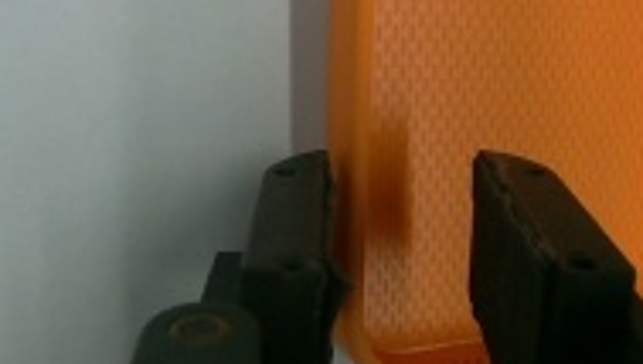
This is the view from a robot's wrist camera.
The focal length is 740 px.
The 3D distance between the surface at x=597, y=22 and the surface at x=219, y=124 comes to 6.6 centimeters.
From where the picture was taken, the surface at x=110, y=22 is about 9.9 centimeters away.
Comparing the surface at x=597, y=22 with the surface at x=90, y=212, the nearer to the camera is the surface at x=90, y=212.
